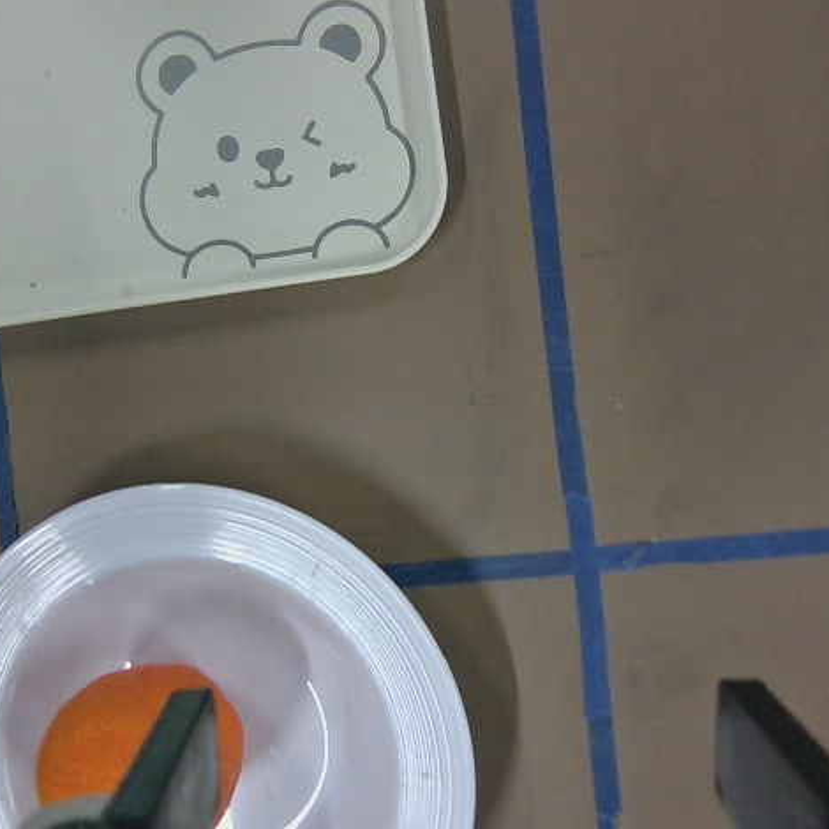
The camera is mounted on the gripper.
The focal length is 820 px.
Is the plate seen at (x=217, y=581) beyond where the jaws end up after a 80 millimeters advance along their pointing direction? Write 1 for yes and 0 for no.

1

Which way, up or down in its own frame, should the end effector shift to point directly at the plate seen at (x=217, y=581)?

Down.

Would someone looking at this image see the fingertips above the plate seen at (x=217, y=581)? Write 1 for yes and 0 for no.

0.

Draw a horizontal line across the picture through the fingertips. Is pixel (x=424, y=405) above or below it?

Above.

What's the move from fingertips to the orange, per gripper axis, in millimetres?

120 millimeters left / 74 millimeters down / 119 millimeters forward.

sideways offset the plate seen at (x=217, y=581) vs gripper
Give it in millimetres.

85 millimeters left.

